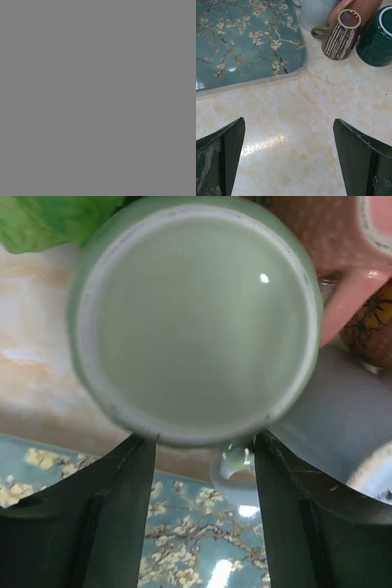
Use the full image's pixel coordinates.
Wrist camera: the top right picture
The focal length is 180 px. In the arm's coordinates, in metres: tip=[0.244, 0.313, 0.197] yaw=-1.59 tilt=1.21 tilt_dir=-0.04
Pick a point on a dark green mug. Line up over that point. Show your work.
Dark green mug: at (388, 34)
Spot straight below the gripper: (285, 144)
Error right in the picture ~ 0.171 m
Error up in the picture ~ 0.173 m
Picture right, in the arm's axes = (cos(yaw), sin(yaw)) = (cos(-1.59), sin(-1.59)) = (-0.019, -1.000)
Picture up, in the arm's axes = (-sin(yaw), cos(yaw)) = (1.000, -0.019)
Move = error right * picture right + error up * picture up = 0.171 * (-0.019, -1.000) + 0.173 * (1.000, -0.019) = (0.170, -0.174) m
Goal = tip + move = (0.244, 0.313) + (0.170, -0.174) = (0.414, 0.139) m
Length of the move = sqrt(0.170**2 + (-0.174)**2) = 0.243 m
Lined up before the move (within 0.02 m)? 0.243 >= 0.02, so no
